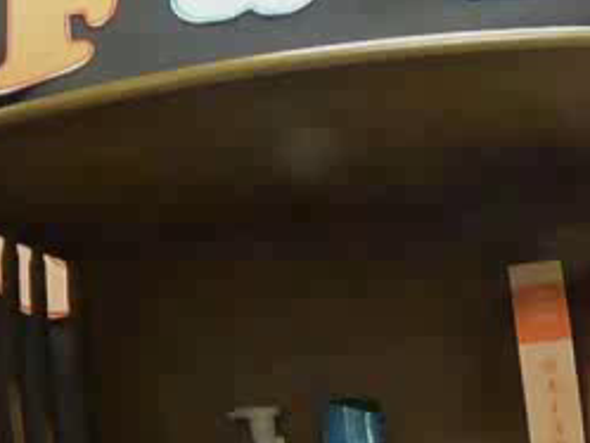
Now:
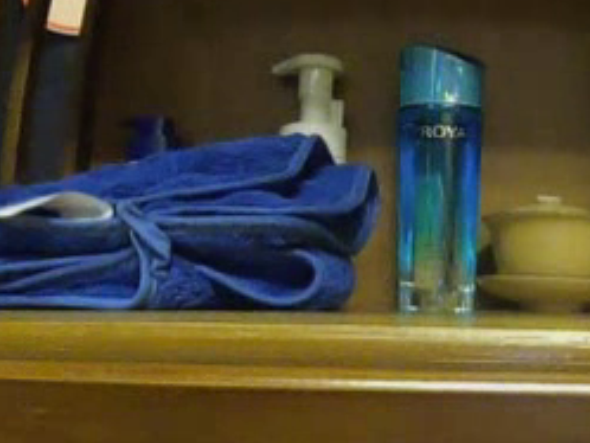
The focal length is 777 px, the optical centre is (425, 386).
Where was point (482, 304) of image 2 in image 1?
out of view
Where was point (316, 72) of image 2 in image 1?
[260, 420]
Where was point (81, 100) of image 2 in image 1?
[88, 441]
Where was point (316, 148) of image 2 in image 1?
out of view
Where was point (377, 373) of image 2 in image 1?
out of view
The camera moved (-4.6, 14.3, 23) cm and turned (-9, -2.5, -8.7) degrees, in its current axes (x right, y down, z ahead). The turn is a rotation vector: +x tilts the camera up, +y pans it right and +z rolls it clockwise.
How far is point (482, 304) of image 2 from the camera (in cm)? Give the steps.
In image 1: out of view, so can't triangulate
Depth by eye ≈ 48.3 cm
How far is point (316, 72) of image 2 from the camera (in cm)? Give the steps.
In image 1: (260, 420)
Lens distortion: too large to triangulate
Depth by eye ≈ 47.6 cm
